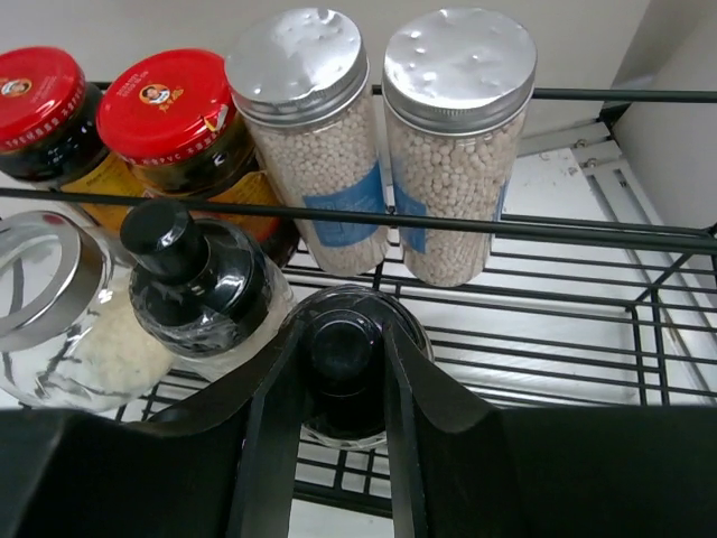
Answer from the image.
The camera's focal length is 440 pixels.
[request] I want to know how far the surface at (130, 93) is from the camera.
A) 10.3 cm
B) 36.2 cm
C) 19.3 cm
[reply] C
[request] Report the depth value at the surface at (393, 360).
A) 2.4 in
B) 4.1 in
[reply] B
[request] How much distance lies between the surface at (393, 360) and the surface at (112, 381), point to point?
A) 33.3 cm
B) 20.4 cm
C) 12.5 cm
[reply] B
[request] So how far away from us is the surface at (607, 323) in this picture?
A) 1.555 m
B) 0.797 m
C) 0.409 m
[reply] C
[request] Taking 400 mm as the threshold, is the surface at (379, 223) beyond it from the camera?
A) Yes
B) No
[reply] B
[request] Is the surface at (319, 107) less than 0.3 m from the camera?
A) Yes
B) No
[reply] A
